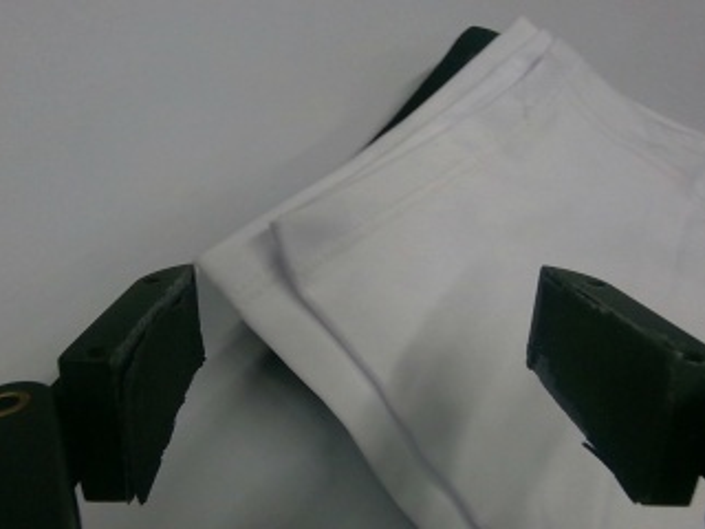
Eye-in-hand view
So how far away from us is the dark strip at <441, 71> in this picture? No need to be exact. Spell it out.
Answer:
nineteen centimetres
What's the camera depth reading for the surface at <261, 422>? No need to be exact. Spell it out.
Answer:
twelve centimetres
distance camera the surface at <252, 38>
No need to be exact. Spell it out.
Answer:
twenty-one centimetres
